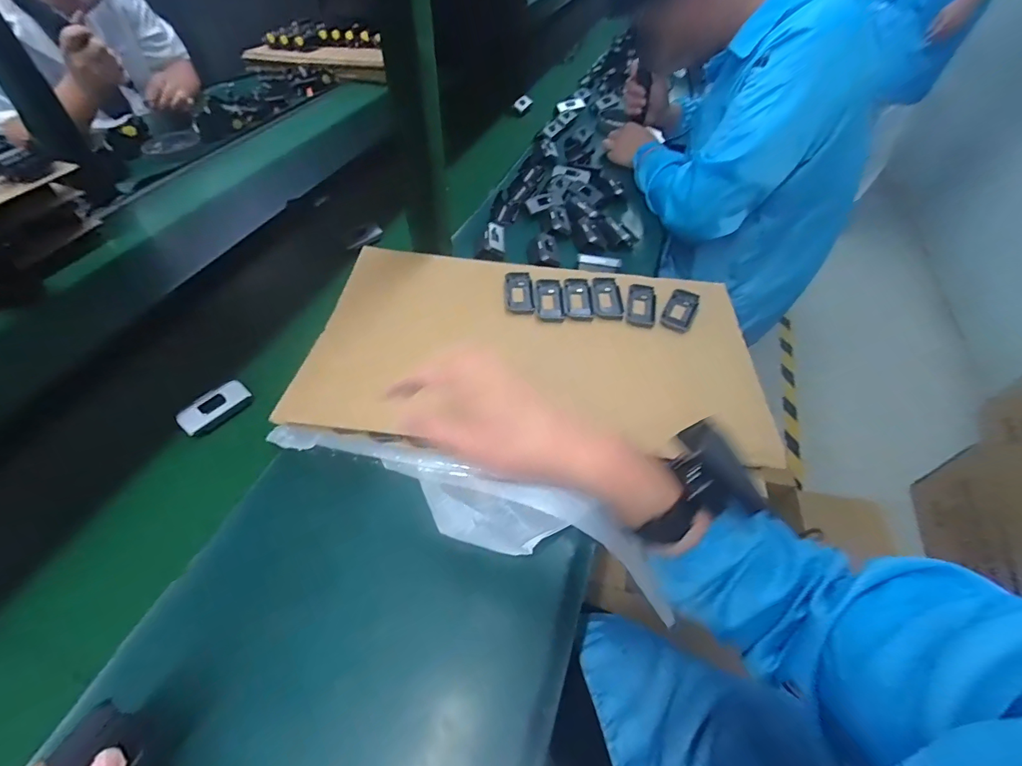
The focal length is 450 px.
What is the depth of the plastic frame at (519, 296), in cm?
59.1
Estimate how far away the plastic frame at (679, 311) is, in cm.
57.8
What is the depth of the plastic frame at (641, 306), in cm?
58.6
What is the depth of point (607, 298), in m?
0.590
